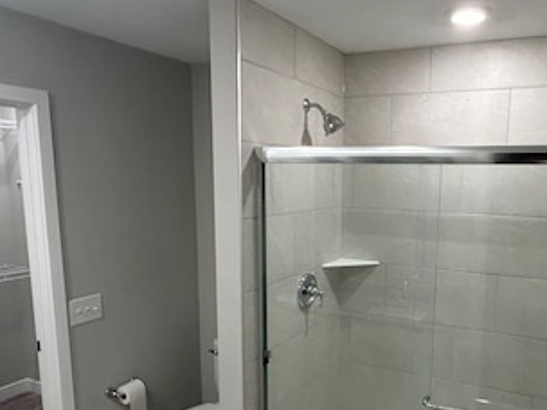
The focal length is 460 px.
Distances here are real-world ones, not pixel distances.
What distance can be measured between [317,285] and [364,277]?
0.26 meters

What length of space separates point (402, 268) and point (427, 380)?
1.99ft

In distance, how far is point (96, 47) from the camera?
2499mm

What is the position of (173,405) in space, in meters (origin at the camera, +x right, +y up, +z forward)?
(-0.60, -1.27, 2.94)

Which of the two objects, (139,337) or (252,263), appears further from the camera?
(139,337)

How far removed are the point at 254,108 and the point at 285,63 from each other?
31cm

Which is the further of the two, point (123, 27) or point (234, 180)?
point (123, 27)

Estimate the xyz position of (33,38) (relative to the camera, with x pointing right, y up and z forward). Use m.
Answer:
(-0.98, 0.69, 2.25)

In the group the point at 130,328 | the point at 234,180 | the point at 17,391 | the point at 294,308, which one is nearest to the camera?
the point at 234,180

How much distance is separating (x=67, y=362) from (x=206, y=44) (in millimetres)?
1699

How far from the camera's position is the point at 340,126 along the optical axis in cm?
245

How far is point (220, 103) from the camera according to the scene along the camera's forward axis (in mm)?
1863

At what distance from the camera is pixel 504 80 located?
6.83ft

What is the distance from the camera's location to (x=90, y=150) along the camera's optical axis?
2475 millimetres

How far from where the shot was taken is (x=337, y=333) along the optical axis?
2432 millimetres

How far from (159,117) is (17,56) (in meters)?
0.75

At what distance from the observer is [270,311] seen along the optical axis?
203cm

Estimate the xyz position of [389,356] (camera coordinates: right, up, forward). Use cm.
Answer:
(63, -83, 234)

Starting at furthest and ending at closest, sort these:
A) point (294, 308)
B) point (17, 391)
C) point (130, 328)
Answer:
point (17, 391), point (130, 328), point (294, 308)

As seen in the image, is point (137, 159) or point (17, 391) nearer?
point (137, 159)

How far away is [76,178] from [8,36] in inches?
24.6

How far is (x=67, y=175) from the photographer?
2.37 metres

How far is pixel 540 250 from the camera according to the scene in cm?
192
